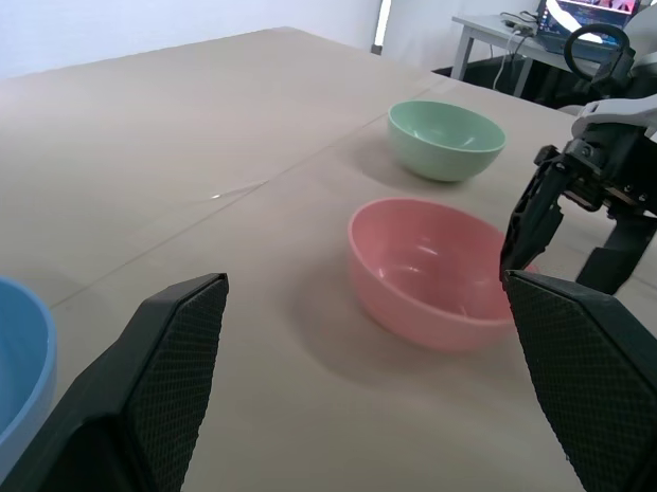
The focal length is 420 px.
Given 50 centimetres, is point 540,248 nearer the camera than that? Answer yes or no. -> yes
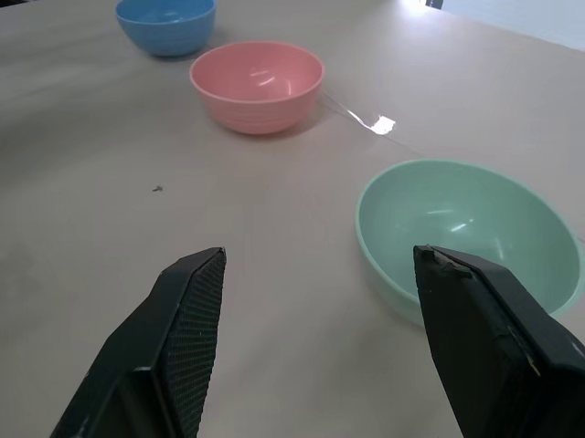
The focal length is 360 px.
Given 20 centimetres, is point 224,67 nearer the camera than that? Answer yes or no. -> no
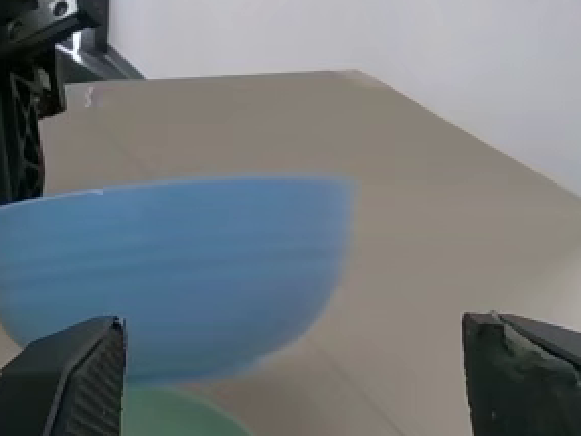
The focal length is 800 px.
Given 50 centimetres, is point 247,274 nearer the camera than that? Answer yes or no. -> yes
